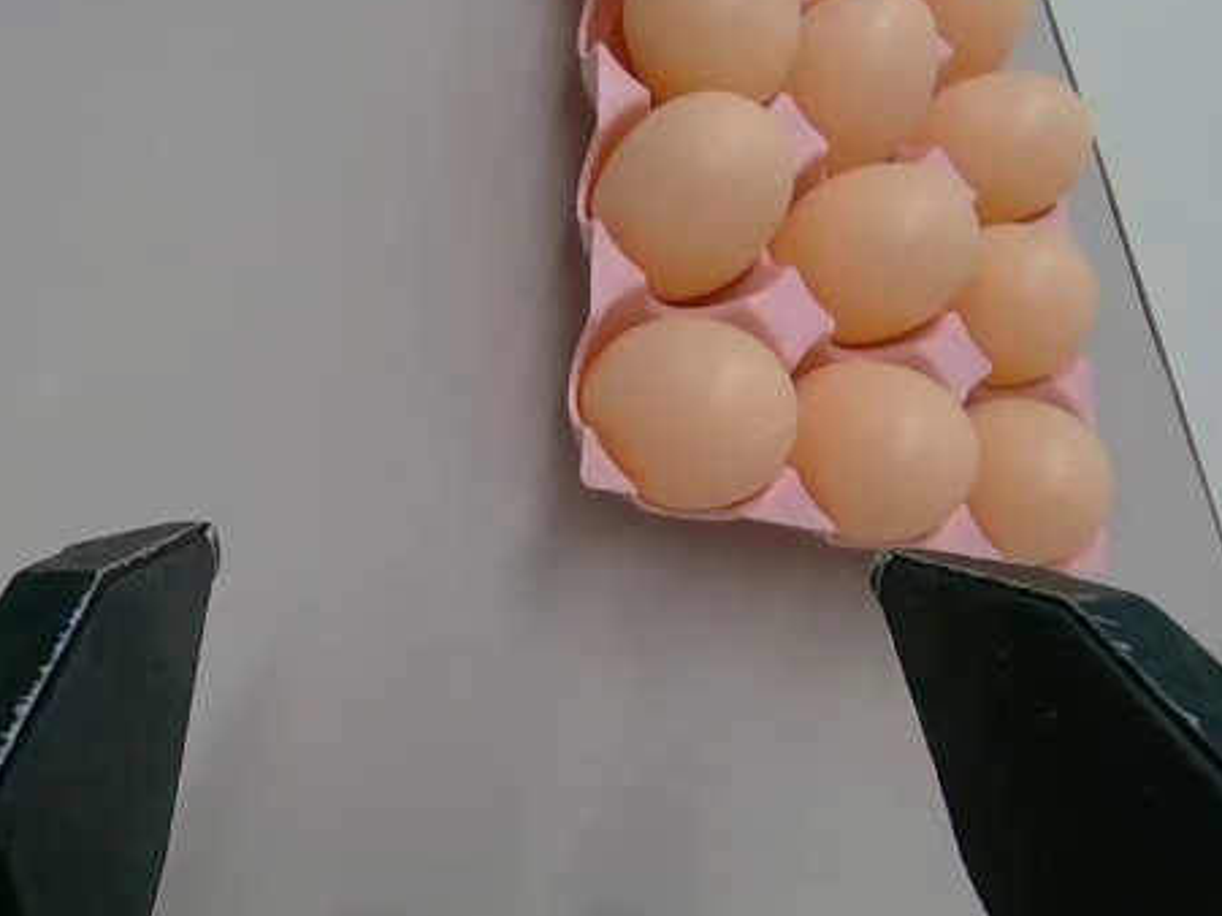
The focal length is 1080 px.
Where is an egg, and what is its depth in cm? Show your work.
Location: (689, 407)
Opposite edges: (631, 330), (760, 490)
Size in pixels = sqrt((760 - 631)^2 + (490 - 330)^2) = 206 px
True size: about 4.0 cm
Depth = focal length * true size / size in pixels = 1080 * 4.0 / 206 = 21.0 cm
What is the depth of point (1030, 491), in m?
0.23
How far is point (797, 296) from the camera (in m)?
0.23
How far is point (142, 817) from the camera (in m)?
0.08
